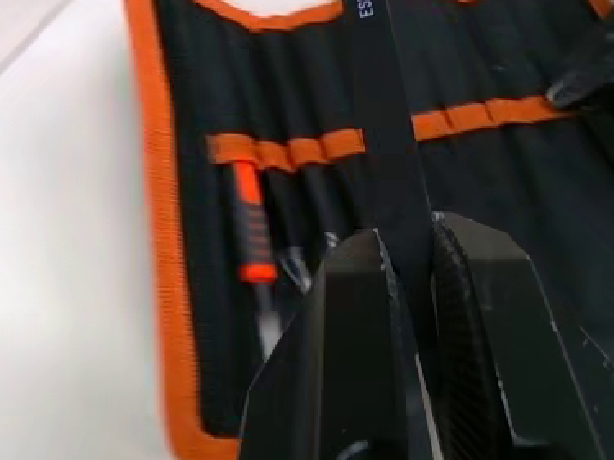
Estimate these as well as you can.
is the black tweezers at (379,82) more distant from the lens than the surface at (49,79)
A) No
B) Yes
A
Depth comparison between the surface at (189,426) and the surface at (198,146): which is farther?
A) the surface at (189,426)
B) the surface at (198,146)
B
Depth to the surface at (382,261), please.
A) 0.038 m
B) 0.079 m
B
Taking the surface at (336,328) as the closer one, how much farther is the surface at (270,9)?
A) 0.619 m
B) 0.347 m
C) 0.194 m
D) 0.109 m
C
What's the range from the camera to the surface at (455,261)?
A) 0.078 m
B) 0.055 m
A
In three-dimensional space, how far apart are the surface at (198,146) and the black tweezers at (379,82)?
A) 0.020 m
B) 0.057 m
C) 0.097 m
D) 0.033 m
C
